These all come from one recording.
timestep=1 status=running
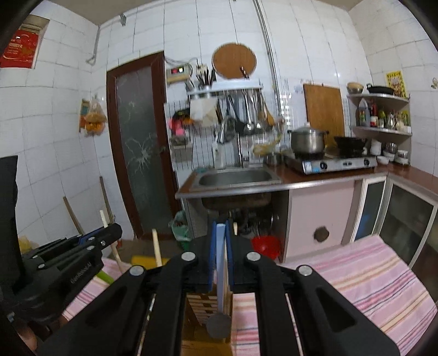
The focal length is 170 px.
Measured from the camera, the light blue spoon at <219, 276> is 10.8 centimeters away.
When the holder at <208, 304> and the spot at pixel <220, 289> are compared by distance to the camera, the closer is the spot at pixel <220, 289>.
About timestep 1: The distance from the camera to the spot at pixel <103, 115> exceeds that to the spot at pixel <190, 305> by 108.5 centimeters.
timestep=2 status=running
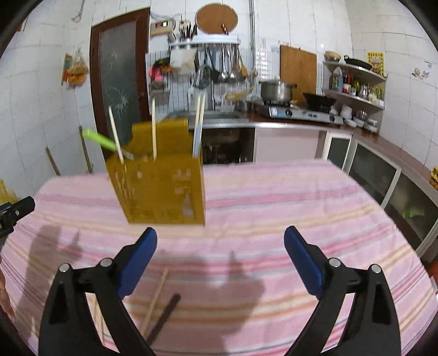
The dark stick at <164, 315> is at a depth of 14.7 centimeters.
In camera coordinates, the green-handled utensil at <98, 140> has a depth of 24.2 centimeters.
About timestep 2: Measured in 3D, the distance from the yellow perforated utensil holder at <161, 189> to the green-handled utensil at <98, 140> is 15.7 centimeters.
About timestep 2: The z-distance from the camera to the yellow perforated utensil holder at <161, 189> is 24.5 centimeters.
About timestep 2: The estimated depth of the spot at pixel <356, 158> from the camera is 106.3 centimeters.
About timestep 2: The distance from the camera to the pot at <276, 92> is 102.1 centimeters.
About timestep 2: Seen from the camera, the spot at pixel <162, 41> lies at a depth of 102.5 centimeters.
